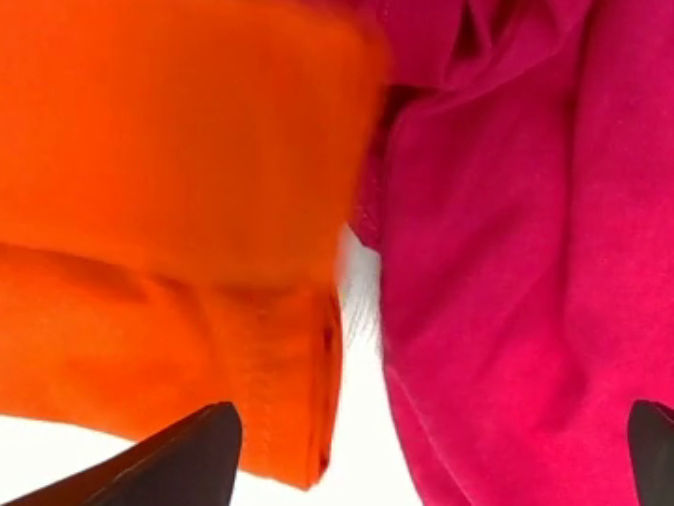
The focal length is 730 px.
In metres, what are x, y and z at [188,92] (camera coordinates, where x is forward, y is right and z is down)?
(0.179, -0.033, -0.037)

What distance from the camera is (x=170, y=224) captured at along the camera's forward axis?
18.6 centimetres

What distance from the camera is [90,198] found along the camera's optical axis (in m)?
0.185

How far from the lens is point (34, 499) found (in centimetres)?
9.8

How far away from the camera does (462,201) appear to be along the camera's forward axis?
0.647ft

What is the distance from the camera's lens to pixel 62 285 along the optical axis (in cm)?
19.6

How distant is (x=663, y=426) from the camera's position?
0.120 metres

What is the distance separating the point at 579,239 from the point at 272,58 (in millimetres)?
94

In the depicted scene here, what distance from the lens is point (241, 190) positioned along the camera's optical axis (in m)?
0.183

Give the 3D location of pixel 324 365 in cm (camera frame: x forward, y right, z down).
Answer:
(19.4, -0.3, 3.0)

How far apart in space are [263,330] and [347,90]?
6.3 cm

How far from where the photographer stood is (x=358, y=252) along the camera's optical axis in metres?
0.216

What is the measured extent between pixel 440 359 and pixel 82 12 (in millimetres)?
126

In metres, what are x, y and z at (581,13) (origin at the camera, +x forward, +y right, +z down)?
(0.168, 0.057, -0.055)

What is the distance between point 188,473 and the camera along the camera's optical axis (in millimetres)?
122

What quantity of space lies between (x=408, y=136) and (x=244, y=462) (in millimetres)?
97

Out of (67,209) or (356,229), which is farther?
(356,229)

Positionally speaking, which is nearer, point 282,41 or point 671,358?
point 282,41

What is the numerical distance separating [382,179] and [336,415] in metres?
0.081

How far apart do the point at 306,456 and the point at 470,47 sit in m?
0.112
